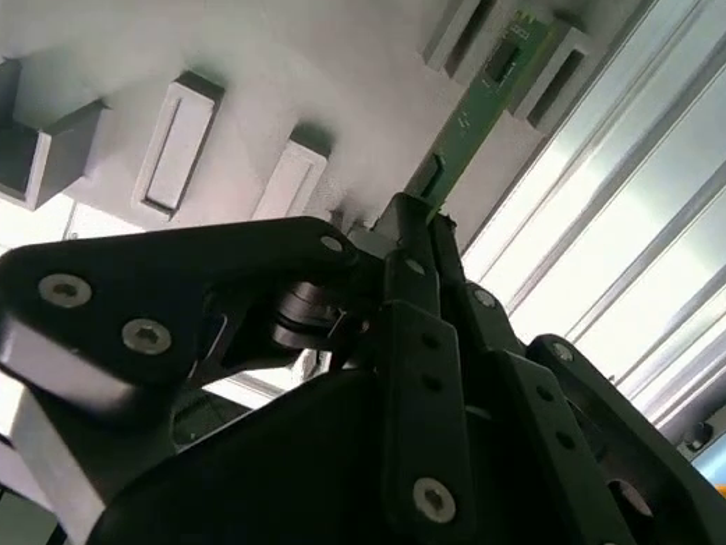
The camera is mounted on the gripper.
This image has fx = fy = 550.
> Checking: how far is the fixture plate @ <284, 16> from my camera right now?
Roughly 7.9 inches
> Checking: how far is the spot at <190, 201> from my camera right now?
Roughly 9.4 inches
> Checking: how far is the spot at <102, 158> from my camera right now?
Roughly 9.1 inches
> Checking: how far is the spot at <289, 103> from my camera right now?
Roughly 8.5 inches
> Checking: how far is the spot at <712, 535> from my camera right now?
Roughly 3.3 inches
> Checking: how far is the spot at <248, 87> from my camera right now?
Roughly 8.4 inches
